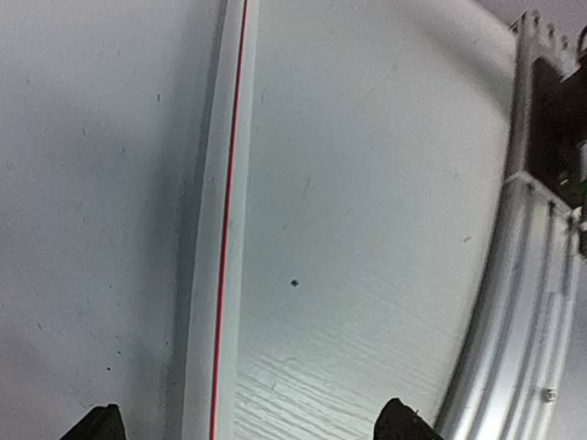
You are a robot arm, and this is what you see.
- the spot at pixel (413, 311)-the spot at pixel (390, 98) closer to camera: The spot at pixel (413, 311)
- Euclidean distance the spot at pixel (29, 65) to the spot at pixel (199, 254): 18 centimetres
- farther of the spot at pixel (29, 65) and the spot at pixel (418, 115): The spot at pixel (418, 115)
